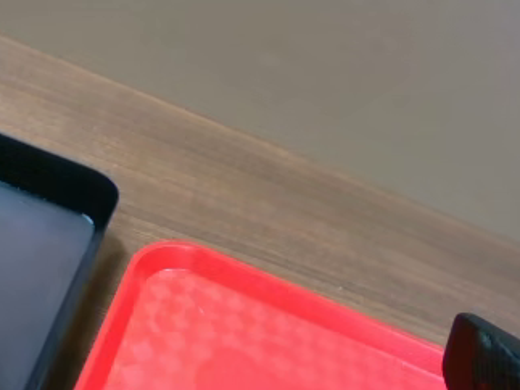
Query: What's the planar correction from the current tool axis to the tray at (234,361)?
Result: 3.1cm to the right; 18.2cm down
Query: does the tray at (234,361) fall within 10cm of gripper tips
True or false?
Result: false
